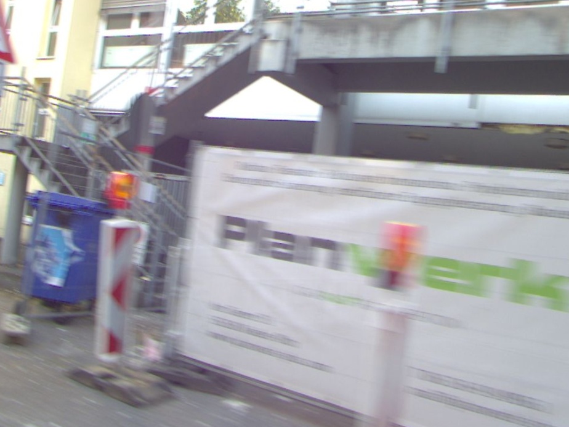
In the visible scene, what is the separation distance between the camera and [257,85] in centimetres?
1294

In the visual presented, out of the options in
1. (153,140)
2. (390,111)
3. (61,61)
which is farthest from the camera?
(61,61)

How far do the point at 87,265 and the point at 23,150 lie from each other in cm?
449

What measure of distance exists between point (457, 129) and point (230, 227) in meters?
7.34

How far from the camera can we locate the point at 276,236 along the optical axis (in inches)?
185

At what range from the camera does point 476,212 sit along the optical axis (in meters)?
3.99

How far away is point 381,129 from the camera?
12.7 meters

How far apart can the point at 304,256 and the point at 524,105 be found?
7.37 m

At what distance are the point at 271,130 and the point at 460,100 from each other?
16.7ft

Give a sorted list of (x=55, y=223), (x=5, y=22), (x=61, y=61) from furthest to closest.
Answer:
(x=61, y=61)
(x=55, y=223)
(x=5, y=22)

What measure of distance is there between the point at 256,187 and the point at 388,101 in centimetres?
738

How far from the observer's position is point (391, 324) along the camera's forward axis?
13.9 feet

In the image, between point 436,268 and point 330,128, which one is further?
point 330,128

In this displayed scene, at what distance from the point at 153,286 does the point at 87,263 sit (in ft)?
6.62

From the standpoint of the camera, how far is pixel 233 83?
10.6 m

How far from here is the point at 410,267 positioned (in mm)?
2785

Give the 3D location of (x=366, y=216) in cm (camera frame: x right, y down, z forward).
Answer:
(57, 2, 433)

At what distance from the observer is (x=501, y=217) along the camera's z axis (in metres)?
3.89

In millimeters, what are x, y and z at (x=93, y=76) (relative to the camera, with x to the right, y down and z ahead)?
(-4934, -3413, 15412)

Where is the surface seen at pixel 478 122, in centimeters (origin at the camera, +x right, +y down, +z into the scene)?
(337, -153, 1080)

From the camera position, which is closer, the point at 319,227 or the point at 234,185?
the point at 319,227

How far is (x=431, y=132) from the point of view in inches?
481
